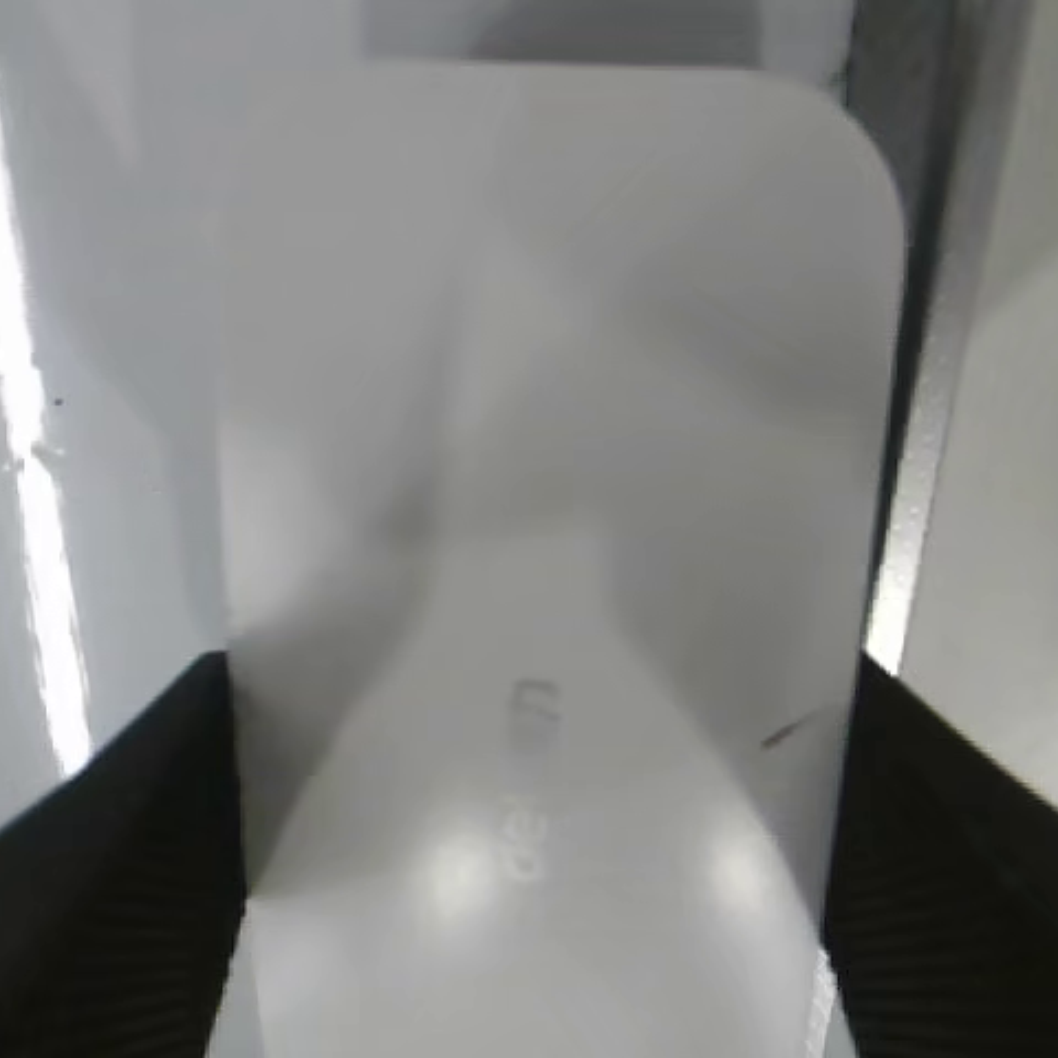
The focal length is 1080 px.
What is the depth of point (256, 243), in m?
0.090
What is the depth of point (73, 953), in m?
0.070
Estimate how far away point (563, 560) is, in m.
0.094
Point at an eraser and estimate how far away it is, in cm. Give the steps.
Pixel: (534, 400)
Edges: (226, 553), (865, 576)
Apparent span = √((865 − 226)² + (576 − 553)²) = 639 px
True span ≈ 5.7 cm
Depth = focal length × true span ÷ apparent span = 1080 × 5.7 ÷ 639 = 9.6 cm
